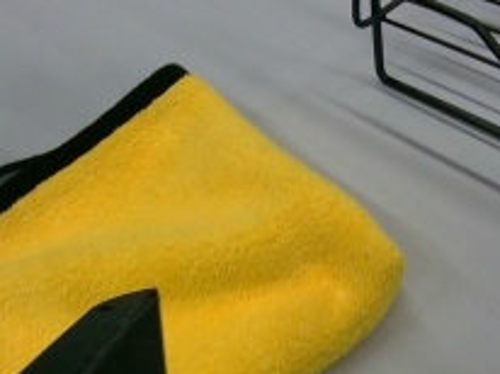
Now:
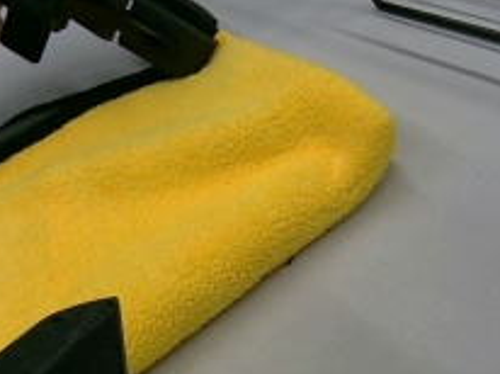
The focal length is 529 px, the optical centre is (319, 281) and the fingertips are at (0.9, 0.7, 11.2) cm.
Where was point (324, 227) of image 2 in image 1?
[320, 370]
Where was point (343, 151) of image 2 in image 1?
[346, 286]
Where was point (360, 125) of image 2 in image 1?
[366, 263]
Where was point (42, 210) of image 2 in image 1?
out of view
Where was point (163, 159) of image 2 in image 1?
[139, 279]
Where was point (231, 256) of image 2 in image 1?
out of view
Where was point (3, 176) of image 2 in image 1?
out of view
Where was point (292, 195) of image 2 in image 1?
[287, 339]
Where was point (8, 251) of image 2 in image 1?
out of view
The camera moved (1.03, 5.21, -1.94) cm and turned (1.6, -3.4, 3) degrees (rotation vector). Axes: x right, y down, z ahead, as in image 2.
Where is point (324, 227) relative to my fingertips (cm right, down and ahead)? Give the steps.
In image 1: (320, 370)
Lens distortion: small
With the camera's turn undone = (320, 370) rotated by (-1.6, 3.4, -3) degrees = (357, 384)
Shift in y = 384 - 227 = 157 px
Pixels from centre = 384 - 281 = 103 px
Depth = (focal length * move down - pixels from centre * move ahead) / shift = (529 * 5.21 - 103 * (-1.94)) / 157 = (2756.09 - (-199.82)) / 157 = 2955.91 / 157 = 18.8 cm
Right of the camera = (x - centre x) * depth / focal length = (324 - 319) * 18.8 / 529 = 0.2 cm
Down from the camera = (y - centre y) * depth / focal length = (227 - 281) * 18.8 / 529 = -1.9 cm
Offset = (right, down, depth) - fingertips = (0.2, -1.9, 18.8) - (0.9, 0.7, 11.2) = (-0.7, -2.6, 7.6) cm
Would the fingertips close on that exact spot? no
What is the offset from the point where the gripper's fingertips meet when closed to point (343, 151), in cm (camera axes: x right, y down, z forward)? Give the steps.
In image 1: (346, 286)
Lens distortion: small
With the camera's turn undone = (346, 286) rotated by (-1.6, 3.4, -3) degrees = (378, 299)
Shift in y = 299 - 151 = 148 px
Pixels from centre = 299 - 281 = 18 px
Depth = (focal length * move down - pixels from centre * move ahead) / shift = (529 * 5.21 - 18 * (-1.94)) / 148 = (2756.09 - (-34.92)) / 148 = 2791.01 / 148 = 18.9 cm
Right of the camera = (x - centre x) * depth / focal length = (343 - 319) * 18.9 / 529 = 0.9 cm
Down from the camera = (y - centre y) * depth / focal length = (151 - 281) * 18.9 / 529 = -4.6 cm
Offset = (right, down, depth) - fingertips = (0.9, -4.6, 18.9) - (0.9, 0.7, 11.2) = (0.0, -5.3, 7.7) cm
Would the fingertips close on that exact spot? no
